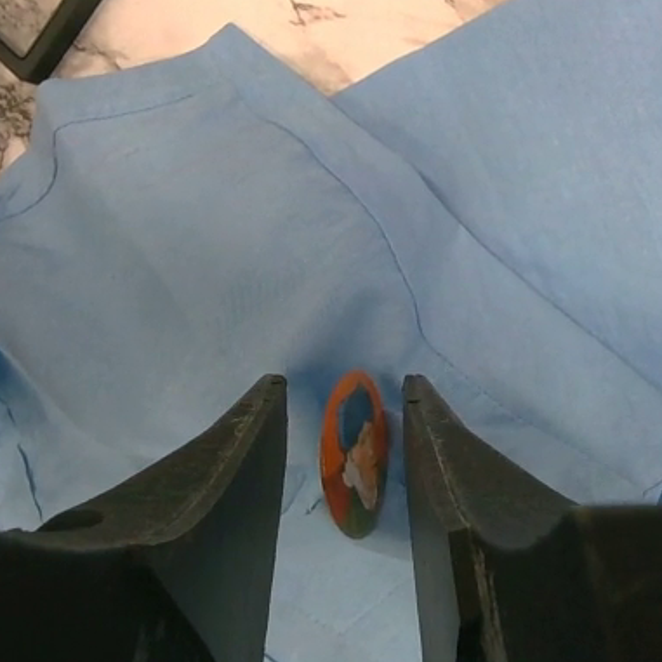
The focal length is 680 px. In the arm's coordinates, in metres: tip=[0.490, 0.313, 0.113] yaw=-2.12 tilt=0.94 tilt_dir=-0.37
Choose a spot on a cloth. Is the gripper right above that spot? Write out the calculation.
Cloth: at (569, 214)
Spot straight below the gripper: (414, 369)
Error right in the picture ≈ 0.052 m
Error up in the picture ≈ 0.051 m
Picture right, in the arm's axes = (cos(yaw), sin(yaw)) = (cos(-2.12), sin(-2.12)) = (-0.522, -0.853)
Picture up, in the arm's axes = (-sin(yaw), cos(yaw)) = (0.853, -0.522)
Move = error right × picture right + error up × picture up = 0.052 × (-0.522, -0.853) + 0.051 × (0.853, -0.522) = (0.016, -0.071) m
Goal = tip + move = (0.490, 0.313) + (0.016, -0.071) = (0.506, 0.242) m
Length of the move = √(0.016² + (-0.071)²) = 0.073 m
Lined up (within 0.02 m)? 0.073 ≥ 0.02, so no
